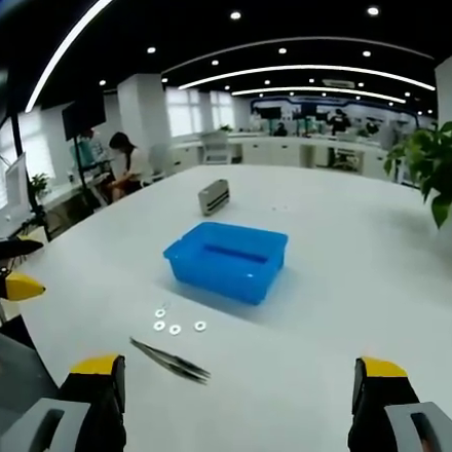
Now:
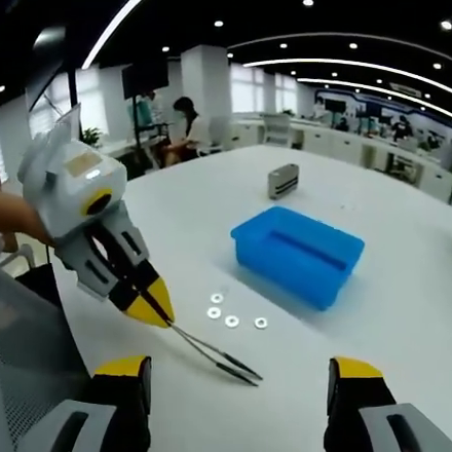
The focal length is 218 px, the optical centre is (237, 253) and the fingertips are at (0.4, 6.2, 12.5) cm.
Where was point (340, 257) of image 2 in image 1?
[265, 254]
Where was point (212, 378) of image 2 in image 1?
[166, 380]
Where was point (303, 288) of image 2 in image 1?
[233, 288]
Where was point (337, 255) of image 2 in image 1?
[262, 252]
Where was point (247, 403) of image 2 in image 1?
[199, 397]
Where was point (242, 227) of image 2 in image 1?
[174, 246]
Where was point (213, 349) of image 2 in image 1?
[163, 355]
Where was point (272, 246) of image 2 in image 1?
[205, 257]
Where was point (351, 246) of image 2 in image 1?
[275, 241]
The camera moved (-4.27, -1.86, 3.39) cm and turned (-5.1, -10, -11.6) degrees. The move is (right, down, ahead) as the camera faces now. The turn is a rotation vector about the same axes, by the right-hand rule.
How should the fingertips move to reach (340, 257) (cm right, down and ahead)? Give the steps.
Match in image 1: (265, 254)
Lens distortion: too large to triangulate
Depth by eye ≈ 31.5 cm
Right of the camera ≈ 16.1 cm
Down from the camera ≈ 0.5 cm
From the fingertips = (right, down, depth) - fingertips = (16.1, 0.5, 31.5) - (0.4, 6.2, 12.5) = (15.7, -5.7, 19.0) cm
If I closed now, would that point be between the fingertips? no
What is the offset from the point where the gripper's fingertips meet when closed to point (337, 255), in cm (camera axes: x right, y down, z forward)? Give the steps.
Match in image 1: (262, 252)
Lens distortion: too large to triangulate
Depth by eye ≈ 31.9 cm
Right of the camera ≈ 15.7 cm
Down from the camera ≈ 0.2 cm
From the fingertips = (right, down, depth) - fingertips = (15.7, 0.2, 31.9) - (0.4, 6.2, 12.5) = (15.3, -6.0, 19.4) cm
If I closed now, would that point be between the fingertips? no
